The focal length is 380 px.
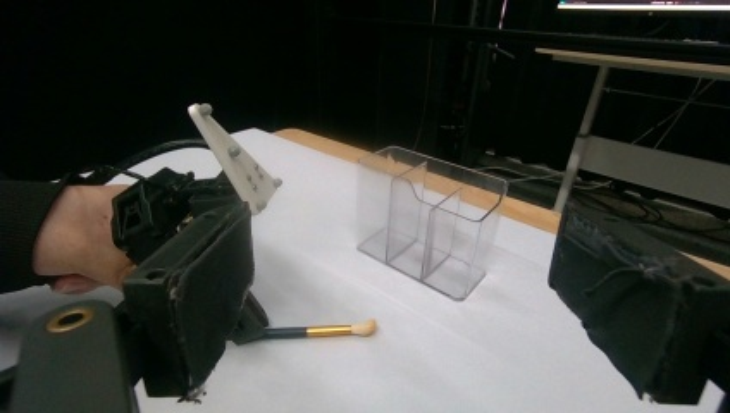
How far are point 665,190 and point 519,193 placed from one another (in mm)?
606

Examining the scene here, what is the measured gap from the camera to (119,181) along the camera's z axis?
514 millimetres

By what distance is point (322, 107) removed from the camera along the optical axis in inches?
64.62

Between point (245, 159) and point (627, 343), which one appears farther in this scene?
point (245, 159)

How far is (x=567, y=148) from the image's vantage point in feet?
6.750

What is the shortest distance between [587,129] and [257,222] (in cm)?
149.6

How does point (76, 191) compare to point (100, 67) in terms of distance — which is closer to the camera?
point (76, 191)

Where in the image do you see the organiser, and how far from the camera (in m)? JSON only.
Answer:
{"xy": [429, 221], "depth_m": 0.322}

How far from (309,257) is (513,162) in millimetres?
2125

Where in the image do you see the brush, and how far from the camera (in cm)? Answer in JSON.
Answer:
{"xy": [322, 331], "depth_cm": 29.5}

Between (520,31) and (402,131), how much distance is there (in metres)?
0.743

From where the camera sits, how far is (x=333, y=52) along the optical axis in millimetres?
1545

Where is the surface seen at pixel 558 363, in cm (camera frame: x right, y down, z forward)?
(14.7, 12.0, 28.1)

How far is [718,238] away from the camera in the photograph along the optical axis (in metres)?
1.614

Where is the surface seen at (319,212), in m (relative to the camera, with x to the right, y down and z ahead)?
(-0.056, 0.008, 0.469)

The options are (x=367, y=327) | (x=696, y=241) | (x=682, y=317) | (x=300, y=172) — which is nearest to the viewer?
(x=682, y=317)

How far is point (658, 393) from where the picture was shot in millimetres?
66

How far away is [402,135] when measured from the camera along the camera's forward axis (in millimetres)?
1702

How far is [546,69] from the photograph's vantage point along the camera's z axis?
1.943 meters
